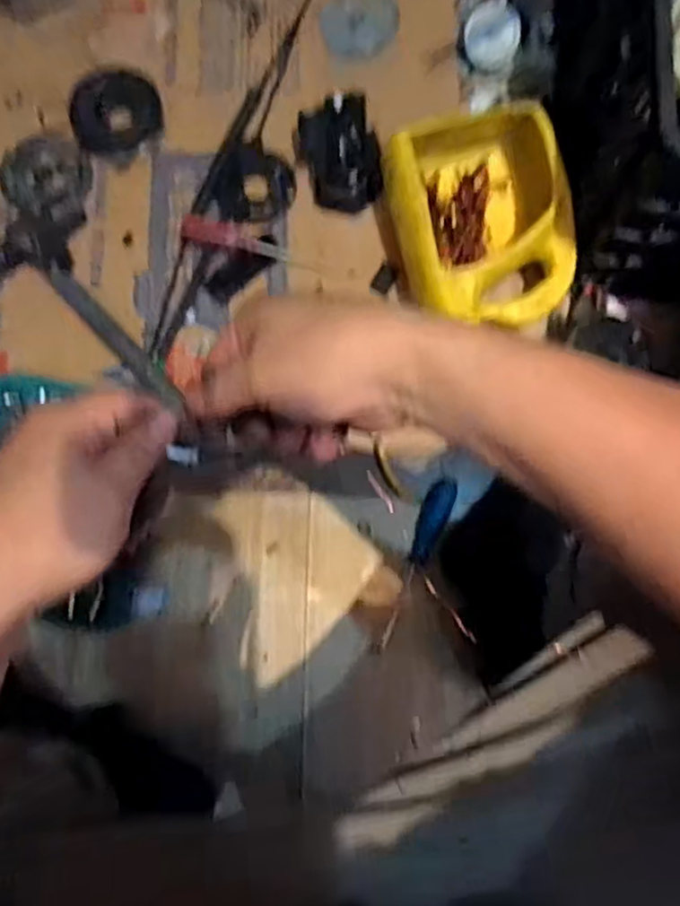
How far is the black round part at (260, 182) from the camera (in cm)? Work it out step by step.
Endpoints: (254, 140), (254, 224)
True size ≈ 9.9 cm
Size in the image = 224 − 140 = 84 px
Focal length ≈ 710 px
Depth = focal length × true size ÷ size in the image = 710 × 9.9 ÷ 84 = 83.7 cm
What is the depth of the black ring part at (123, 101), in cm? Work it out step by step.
Endpoints: (68, 112), (163, 113)
True size ≈ 11.4 cm
Size in the image = √((163 − 68)² + (113 − 112)²) = 95 px
Depth = focal length × true size ÷ size in the image = 710 × 11.4 ÷ 95 = 85.2 cm
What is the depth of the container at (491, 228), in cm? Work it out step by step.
Endpoints: (512, 101), (512, 329)
True size ≈ 24.5 cm
Size in the image = 329 − 101 = 228 px
Depth = focal length × true size ÷ size in the image = 710 × 24.5 ÷ 228 = 76.3 cm
